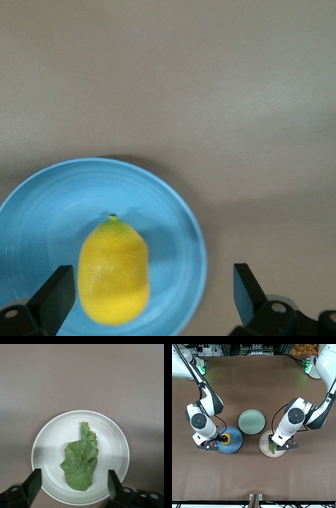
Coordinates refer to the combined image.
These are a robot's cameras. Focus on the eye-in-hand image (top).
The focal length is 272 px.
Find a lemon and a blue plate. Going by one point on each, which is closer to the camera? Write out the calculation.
Lemon: pixel (114, 273), depth ≈ 20.9 cm
Blue plate: pixel (31, 209), depth ≈ 24.9 cm
Compare the depths: 20.9 < 24.9
Closer: lemon
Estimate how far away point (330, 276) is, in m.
0.28
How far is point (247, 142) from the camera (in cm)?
26.1
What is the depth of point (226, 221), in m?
0.27
